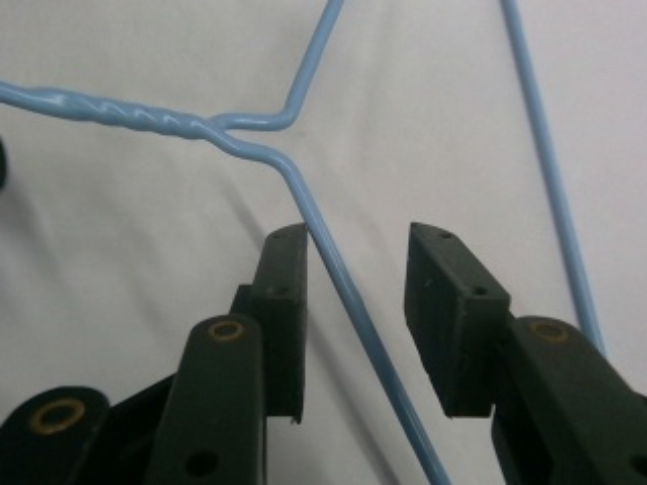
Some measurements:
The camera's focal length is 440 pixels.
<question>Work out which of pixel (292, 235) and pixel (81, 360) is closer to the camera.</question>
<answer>pixel (292, 235)</answer>
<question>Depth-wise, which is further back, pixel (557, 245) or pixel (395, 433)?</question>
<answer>pixel (557, 245)</answer>
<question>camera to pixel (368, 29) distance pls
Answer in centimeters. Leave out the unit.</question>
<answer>16.3</answer>
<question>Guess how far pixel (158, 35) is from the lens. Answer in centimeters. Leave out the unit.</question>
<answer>15.2</answer>
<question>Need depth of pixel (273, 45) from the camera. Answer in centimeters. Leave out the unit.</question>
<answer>15.6</answer>
